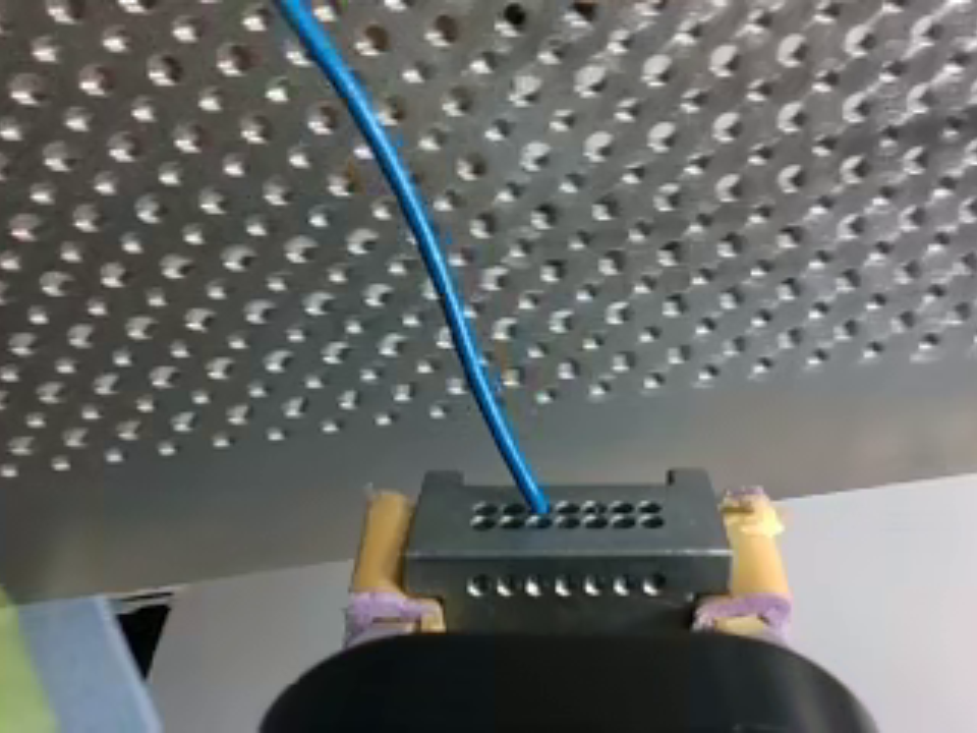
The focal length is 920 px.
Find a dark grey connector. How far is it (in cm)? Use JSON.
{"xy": [566, 569], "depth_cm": 11.2}
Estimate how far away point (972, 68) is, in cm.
27.5
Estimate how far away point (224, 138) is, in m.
0.271
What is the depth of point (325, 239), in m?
0.291
